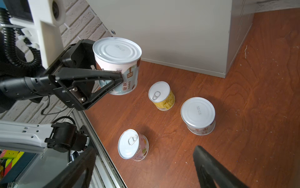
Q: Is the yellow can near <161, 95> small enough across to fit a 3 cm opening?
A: no
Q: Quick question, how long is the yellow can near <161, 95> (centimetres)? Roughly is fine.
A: 10
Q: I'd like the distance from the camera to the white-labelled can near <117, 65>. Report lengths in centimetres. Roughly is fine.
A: 14
